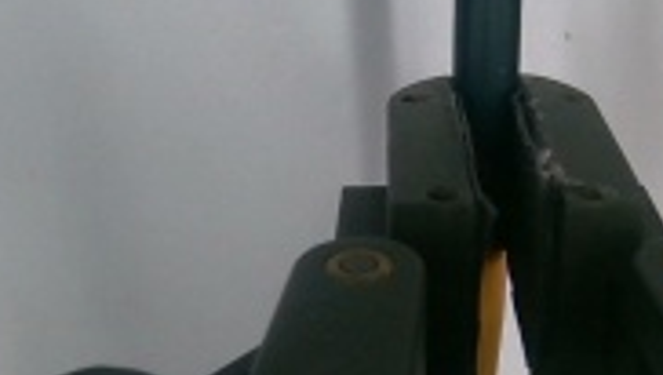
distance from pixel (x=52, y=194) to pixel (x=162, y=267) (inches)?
1.0 in or so.
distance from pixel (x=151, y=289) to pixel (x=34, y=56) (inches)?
2.0 in or so.
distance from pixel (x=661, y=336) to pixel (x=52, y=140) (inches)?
5.1 in or so.
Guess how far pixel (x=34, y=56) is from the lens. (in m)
I'd say 0.158 m.
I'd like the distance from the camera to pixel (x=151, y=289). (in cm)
The depth is 16.8 cm.
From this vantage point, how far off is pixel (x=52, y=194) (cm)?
Its depth is about 16.5 cm.
